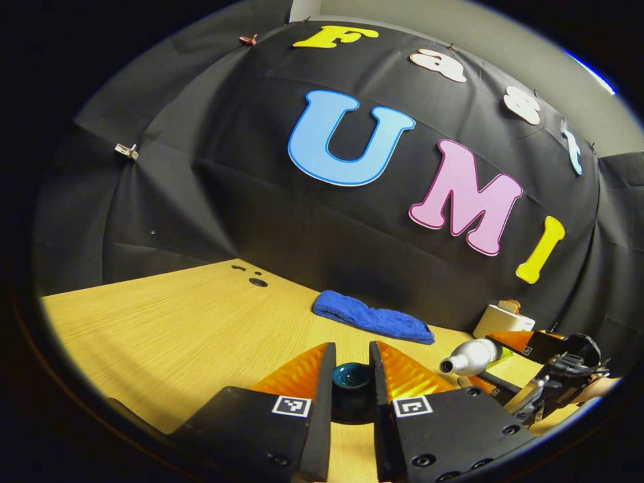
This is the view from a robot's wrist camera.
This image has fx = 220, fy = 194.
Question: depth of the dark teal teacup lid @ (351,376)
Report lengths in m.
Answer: 0.099m

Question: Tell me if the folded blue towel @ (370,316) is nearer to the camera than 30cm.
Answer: no

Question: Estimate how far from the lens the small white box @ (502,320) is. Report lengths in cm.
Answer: 52.2cm

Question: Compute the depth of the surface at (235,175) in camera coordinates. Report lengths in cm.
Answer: 64.3cm

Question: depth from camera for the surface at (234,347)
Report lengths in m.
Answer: 0.265m

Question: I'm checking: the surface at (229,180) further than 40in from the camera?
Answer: no

